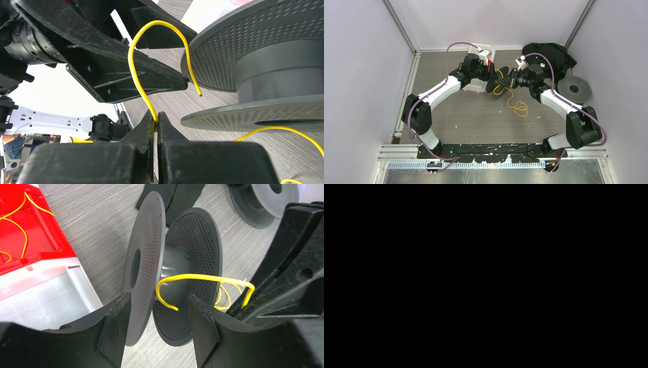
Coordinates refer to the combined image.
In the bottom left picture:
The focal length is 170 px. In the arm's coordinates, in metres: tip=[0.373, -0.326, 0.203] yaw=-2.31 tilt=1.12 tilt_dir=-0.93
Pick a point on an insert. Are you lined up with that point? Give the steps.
Insert: at (34, 234)
Where the gripper would land if lowered straight down: (159, 296)
Gap right in the picture ≈ -0.156 m
Gap up in the picture ≈ 0.111 m
Picture right, in the arm's axes = (cos(yaw), sin(yaw)) = (cos(-2.31), sin(-2.31)) = (-0.674, -0.739)
Picture up, in the arm's axes = (-sin(yaw), cos(yaw)) = (0.739, -0.674)
Move = gap right × picture right + gap up × picture up = -0.156 × (-0.674, -0.739) + 0.111 × (0.739, -0.674) = (0.187, 0.040) m
New position = tip + move = (0.373, -0.326) + (0.187, 0.040) = (0.560, -0.286) m
Length of the move = √(0.187² + 0.040²) = 0.191 m
Lined up (within 0.02 m)? 0.191 ≥ 0.02, so no
